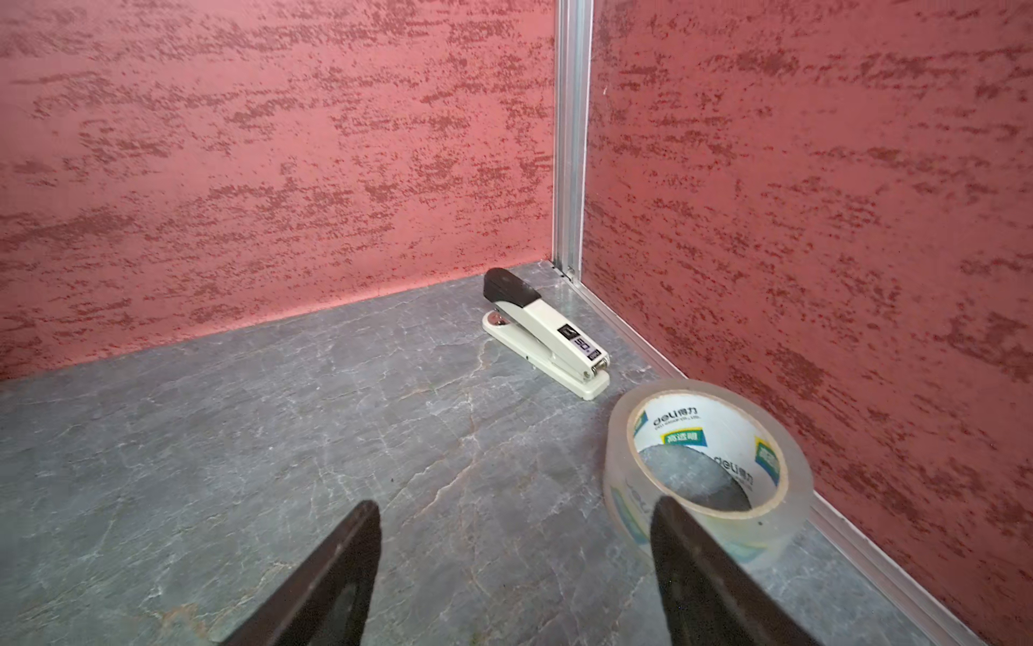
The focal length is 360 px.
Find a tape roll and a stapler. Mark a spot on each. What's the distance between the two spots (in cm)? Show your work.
Tape roll: pixel (690, 413), depth ≈ 24.2 cm
Stapler: pixel (525, 324), depth ≈ 33.2 cm
Difference across the image ≈ 11.9 cm
Depth difference = 33.2 − 24.2 = 9.0 cm
Distance = √(difference across the image² + depth difference²) = √(11.9² + 9.0²) = 14.9 cm
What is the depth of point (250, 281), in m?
0.43
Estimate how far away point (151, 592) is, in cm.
20.4
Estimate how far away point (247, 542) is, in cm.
22.3
